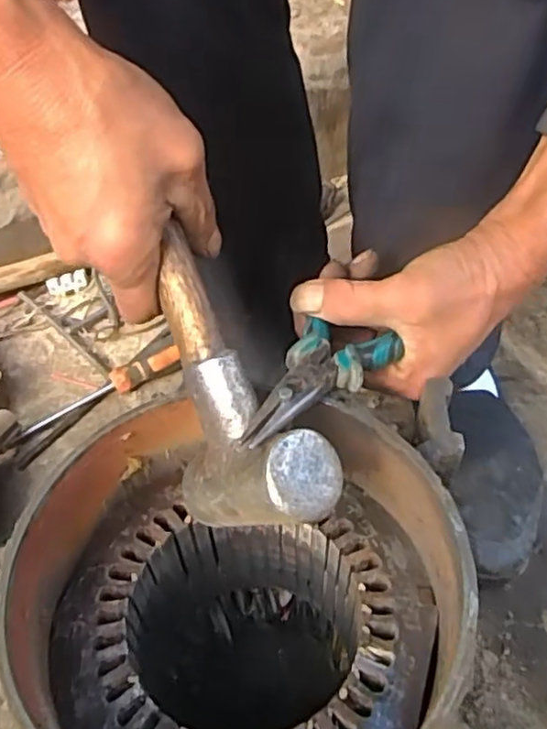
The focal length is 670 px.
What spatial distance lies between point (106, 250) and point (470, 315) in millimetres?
189

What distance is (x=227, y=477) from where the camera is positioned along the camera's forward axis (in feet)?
0.990

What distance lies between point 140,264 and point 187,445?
0.371 feet

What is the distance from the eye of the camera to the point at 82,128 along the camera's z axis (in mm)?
269

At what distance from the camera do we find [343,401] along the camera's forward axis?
13.21 inches

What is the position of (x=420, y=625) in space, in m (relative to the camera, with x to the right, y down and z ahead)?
(0.070, 0.125, 0.315)

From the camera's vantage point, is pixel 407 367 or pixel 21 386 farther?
pixel 21 386

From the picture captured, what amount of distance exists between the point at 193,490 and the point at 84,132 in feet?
0.559

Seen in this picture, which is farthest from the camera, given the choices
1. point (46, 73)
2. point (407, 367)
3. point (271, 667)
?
point (271, 667)

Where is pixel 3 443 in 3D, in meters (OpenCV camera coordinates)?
(-0.249, 0.073, 0.613)

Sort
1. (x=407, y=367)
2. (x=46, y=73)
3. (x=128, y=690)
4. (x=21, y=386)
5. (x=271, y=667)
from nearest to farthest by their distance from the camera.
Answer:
(x=46, y=73) < (x=128, y=690) < (x=407, y=367) < (x=271, y=667) < (x=21, y=386)

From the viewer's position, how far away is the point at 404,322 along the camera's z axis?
13.66 inches

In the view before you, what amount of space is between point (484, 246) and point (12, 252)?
1.934 ft

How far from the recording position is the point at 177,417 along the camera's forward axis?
1.156 feet

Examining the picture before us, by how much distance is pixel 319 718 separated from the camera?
0.290 metres

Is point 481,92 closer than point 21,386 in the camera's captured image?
Yes

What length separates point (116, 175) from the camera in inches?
10.91

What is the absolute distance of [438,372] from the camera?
362mm

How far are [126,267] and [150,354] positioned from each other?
0.389m

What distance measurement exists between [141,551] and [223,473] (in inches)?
3.07

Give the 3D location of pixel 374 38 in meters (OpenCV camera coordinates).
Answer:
(0.055, -0.179, 0.379)

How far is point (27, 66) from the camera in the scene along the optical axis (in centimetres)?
25.6

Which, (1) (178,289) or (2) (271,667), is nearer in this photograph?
(1) (178,289)
